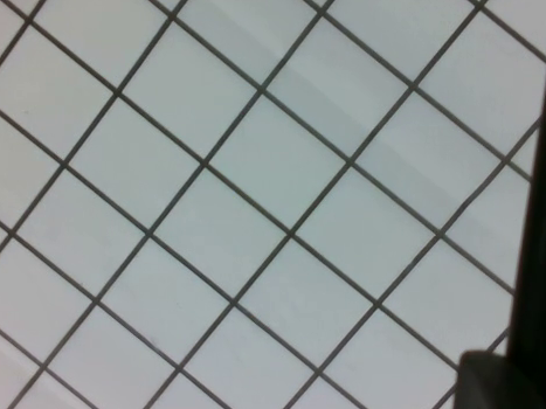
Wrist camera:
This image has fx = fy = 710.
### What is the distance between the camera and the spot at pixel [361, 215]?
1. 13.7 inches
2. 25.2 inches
1

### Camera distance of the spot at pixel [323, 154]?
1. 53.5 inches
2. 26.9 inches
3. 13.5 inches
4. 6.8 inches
3

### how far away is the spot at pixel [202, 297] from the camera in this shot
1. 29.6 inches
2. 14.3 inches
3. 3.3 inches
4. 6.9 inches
2

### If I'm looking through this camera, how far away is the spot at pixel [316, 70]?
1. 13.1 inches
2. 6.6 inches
1

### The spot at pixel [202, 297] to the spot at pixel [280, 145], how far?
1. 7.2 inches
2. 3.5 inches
2

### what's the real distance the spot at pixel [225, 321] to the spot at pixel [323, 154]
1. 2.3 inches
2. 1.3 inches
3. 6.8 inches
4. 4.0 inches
4

